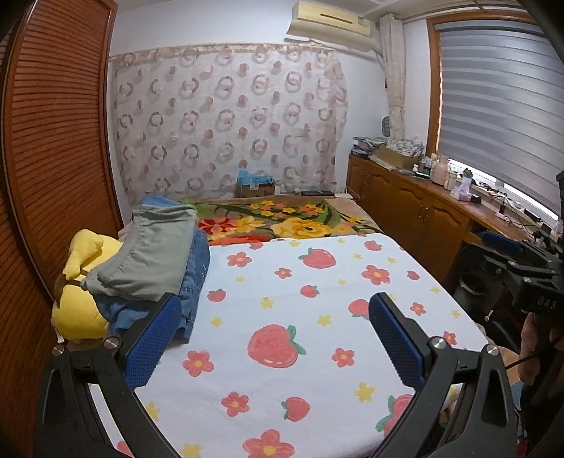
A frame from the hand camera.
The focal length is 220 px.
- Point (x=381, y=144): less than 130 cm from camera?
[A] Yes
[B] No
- [B] No
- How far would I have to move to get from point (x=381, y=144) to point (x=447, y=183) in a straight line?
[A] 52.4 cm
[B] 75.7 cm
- [B] 75.7 cm
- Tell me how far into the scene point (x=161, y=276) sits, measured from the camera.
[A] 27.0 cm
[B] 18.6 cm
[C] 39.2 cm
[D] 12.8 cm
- [A] 27.0 cm
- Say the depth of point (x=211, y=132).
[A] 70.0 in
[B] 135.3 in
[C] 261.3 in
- [A] 70.0 in
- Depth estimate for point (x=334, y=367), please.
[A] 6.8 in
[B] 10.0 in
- [B] 10.0 in
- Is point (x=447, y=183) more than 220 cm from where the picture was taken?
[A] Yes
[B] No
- [B] No
